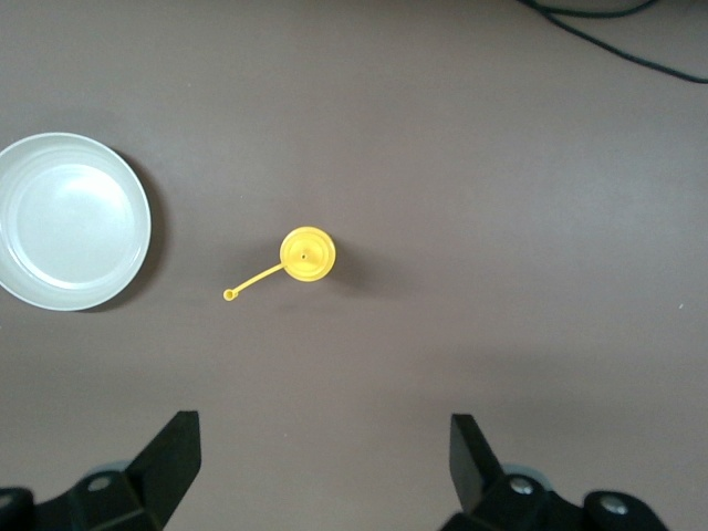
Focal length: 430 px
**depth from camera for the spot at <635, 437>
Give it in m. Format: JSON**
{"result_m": 0.533}

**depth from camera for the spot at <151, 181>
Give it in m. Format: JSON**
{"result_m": 0.500}

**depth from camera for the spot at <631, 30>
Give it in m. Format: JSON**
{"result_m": 0.503}

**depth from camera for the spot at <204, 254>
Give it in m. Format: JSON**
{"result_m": 0.507}

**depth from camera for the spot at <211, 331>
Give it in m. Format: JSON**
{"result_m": 0.513}

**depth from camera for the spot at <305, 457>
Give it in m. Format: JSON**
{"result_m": 0.525}

